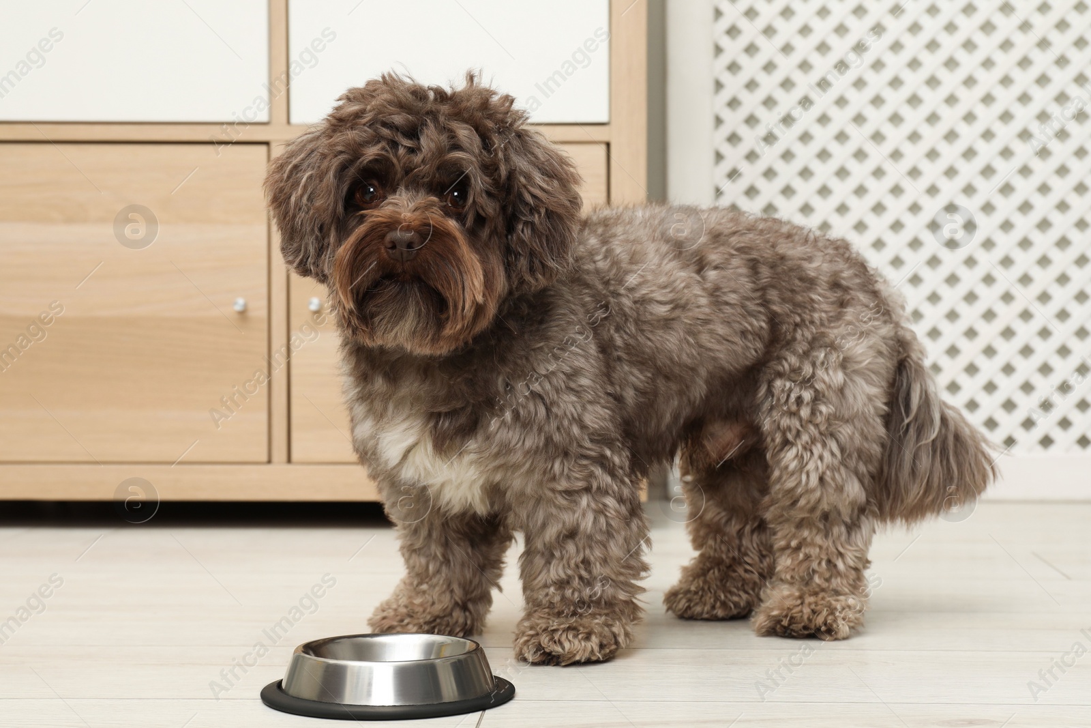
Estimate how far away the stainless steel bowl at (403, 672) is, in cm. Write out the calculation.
Opposite edges: (261, 689), (514, 689)
Real size ≈ 17.9 cm
Apparent size = 514 - 261 = 253 px
Focal length ≈ 2670 px
Distance from the camera = focal length * real size / apparent size = 2670 * 17.9 / 253 = 188.9 cm
